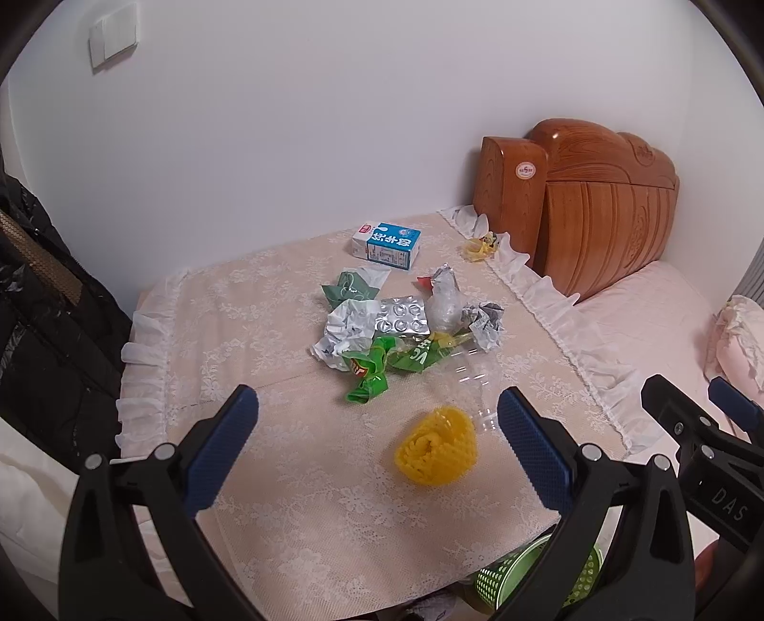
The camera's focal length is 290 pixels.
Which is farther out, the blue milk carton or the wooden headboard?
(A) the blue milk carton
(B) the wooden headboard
(B)
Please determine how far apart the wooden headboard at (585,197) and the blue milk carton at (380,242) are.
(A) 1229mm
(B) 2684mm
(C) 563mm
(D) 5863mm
(C)
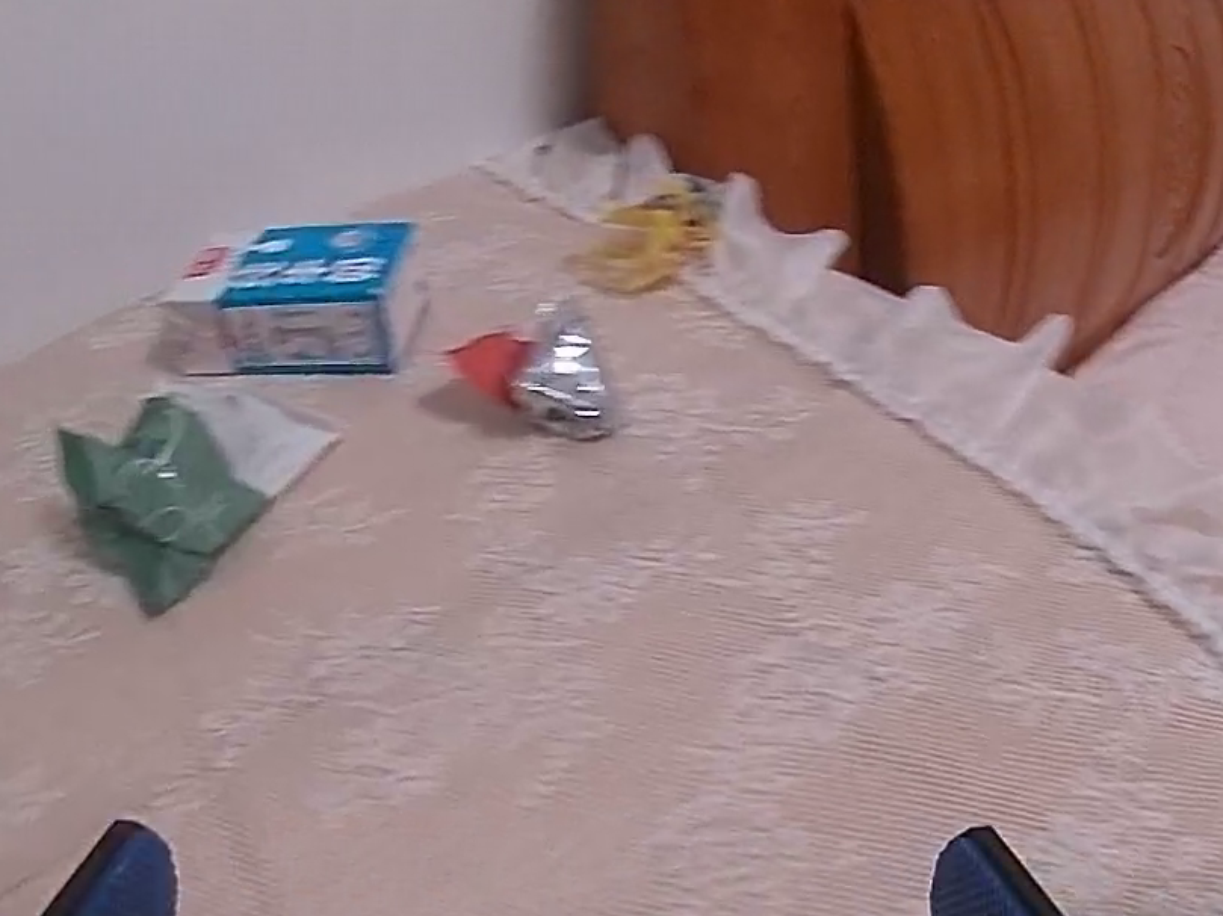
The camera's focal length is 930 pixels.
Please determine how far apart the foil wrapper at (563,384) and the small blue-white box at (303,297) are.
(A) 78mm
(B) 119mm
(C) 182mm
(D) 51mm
(B)
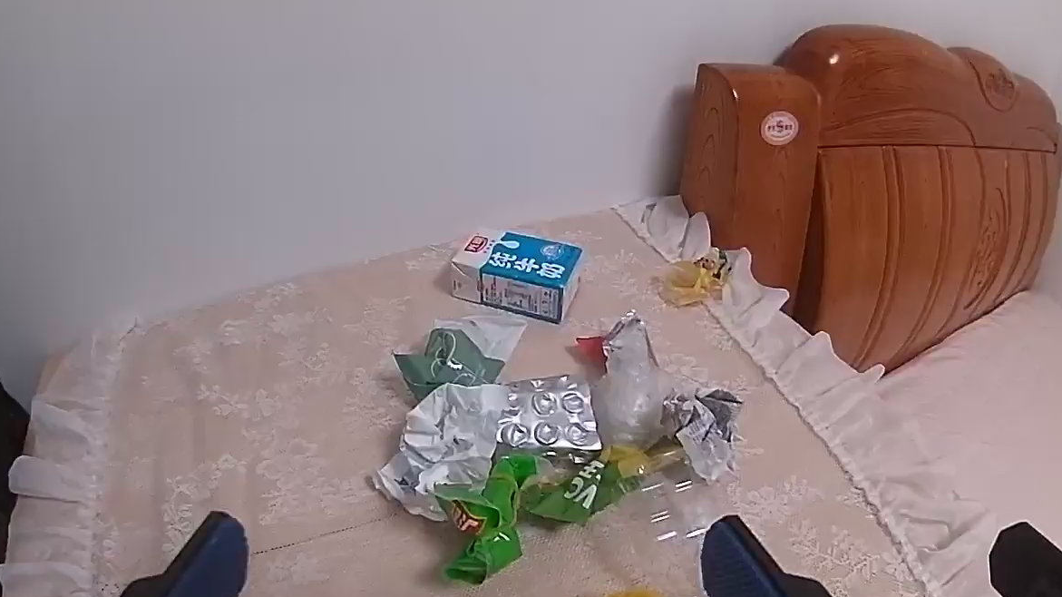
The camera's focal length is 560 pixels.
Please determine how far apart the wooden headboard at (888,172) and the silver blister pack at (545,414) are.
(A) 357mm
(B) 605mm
(B)
